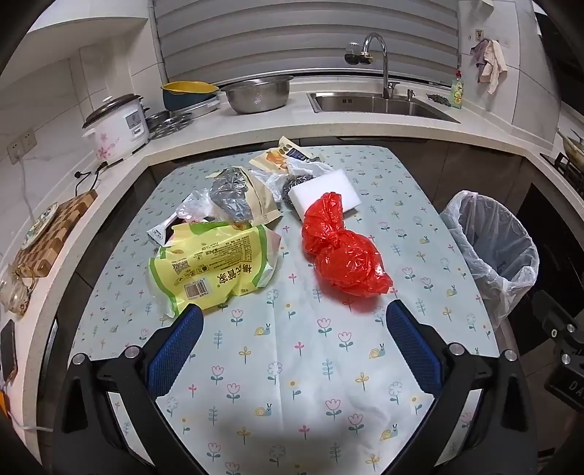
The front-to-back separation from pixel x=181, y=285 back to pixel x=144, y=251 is 13 centimetres.
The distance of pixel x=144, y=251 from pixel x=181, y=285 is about 21 centimetres.
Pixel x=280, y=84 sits 65 centimetres from the camera.
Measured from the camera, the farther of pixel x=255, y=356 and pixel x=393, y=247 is pixel x=393, y=247.
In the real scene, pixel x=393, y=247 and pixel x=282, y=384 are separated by 24 centimetres, point to point.
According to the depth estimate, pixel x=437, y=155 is 61 centimetres from the camera.
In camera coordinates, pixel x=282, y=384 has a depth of 20 centimetres.
